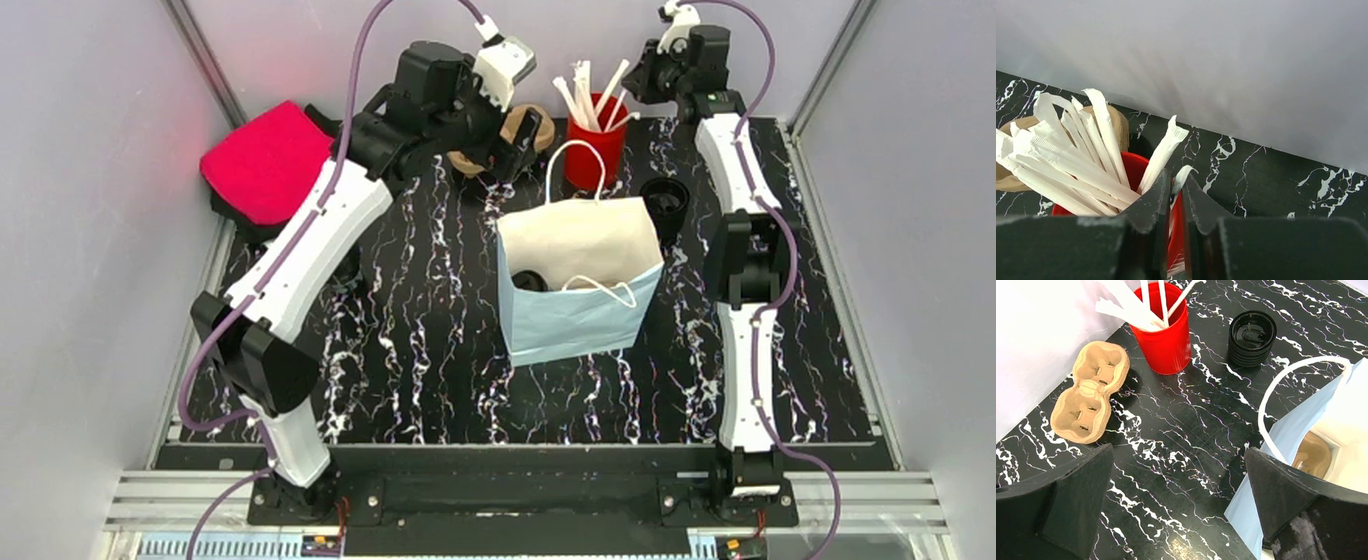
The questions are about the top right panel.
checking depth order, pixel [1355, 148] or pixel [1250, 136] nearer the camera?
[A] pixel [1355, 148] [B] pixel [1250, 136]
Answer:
A
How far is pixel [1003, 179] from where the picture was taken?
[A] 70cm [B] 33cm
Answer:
B
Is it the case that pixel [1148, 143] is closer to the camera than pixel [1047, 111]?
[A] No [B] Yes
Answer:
A
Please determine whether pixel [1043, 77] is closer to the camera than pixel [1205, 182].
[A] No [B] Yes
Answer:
A
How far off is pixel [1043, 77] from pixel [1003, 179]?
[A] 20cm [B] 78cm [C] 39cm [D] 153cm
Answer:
A
